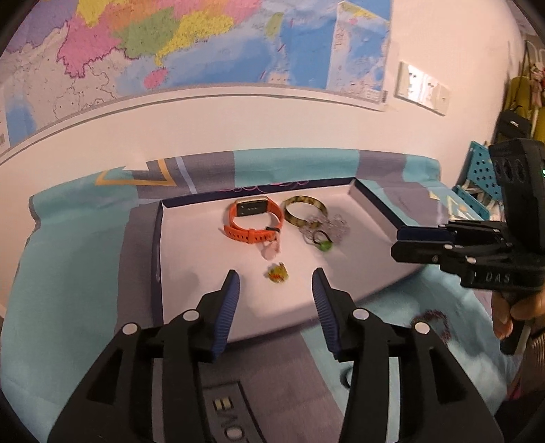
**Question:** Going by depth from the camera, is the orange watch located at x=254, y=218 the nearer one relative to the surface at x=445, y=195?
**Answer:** yes

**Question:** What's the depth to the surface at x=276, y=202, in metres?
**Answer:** 0.293 metres

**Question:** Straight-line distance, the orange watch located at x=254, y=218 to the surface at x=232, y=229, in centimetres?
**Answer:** 4.6 centimetres

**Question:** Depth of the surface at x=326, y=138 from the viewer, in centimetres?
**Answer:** 37.3 centimetres

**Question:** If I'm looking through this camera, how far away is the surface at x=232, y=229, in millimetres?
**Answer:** 232 millimetres

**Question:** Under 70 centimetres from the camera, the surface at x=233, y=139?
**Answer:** yes

